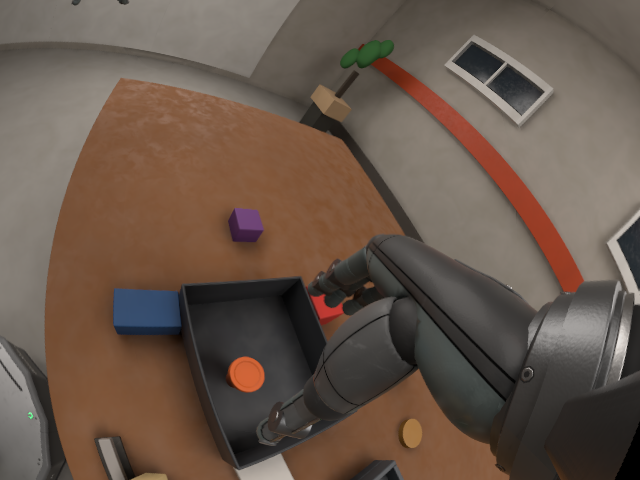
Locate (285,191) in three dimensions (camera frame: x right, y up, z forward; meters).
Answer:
(-0.088, 0.124, 0.629)

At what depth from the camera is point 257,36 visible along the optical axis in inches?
97.44

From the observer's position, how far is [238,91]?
273.4 cm

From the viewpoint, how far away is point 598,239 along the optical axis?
46.26 inches

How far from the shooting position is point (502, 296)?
6.1 centimetres

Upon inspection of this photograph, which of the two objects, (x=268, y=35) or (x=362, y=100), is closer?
(x=268, y=35)

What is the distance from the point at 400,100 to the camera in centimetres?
273.1

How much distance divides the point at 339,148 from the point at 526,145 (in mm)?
2021

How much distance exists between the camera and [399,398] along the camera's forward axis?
43.4 centimetres

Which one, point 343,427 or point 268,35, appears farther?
point 268,35

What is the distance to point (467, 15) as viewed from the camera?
184.1cm

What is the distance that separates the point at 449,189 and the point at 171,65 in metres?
3.647

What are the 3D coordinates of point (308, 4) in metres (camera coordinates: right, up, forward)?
(-0.153, 3.133, 2.285)

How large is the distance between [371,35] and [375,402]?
14.456ft

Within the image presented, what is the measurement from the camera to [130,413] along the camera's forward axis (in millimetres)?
186

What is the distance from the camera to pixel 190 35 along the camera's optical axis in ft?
6.832

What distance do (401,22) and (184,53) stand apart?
3.074 metres

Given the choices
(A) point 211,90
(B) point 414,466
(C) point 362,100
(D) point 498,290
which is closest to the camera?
(D) point 498,290

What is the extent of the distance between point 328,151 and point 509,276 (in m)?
2.060

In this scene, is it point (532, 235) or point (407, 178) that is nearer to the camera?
point (532, 235)

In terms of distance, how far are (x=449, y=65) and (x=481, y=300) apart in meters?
3.212

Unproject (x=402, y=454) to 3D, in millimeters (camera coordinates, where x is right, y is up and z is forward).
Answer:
(162, -421, 345)

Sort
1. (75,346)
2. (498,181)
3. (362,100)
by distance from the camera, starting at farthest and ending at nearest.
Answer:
(362,100) → (498,181) → (75,346)
